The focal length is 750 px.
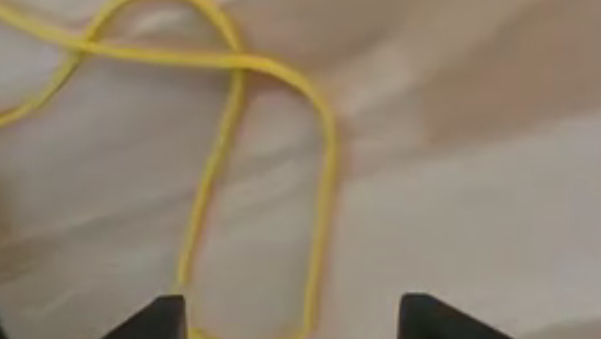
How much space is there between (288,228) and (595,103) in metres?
0.062

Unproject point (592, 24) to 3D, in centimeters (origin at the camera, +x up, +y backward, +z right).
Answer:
(2.5, -13.4, 5.0)

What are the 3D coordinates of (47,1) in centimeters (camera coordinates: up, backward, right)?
(3.2, -14.1, -4.9)

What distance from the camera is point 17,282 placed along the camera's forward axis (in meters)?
0.169

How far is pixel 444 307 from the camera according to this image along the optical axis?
103mm

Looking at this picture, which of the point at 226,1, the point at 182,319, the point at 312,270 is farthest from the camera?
the point at 312,270

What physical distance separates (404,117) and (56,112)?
0.069m

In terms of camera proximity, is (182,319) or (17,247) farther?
(17,247)

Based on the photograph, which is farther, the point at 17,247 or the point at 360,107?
the point at 17,247

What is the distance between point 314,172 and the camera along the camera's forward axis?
0.494ft

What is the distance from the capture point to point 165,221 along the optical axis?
0.519 ft

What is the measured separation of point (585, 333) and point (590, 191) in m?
0.032

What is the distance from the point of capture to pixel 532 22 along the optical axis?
0.444 feet

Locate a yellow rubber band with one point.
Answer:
[223, 138]

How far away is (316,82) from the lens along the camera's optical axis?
14.3 cm

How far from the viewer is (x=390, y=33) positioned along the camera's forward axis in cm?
13.8

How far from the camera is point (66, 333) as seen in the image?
17.3 cm
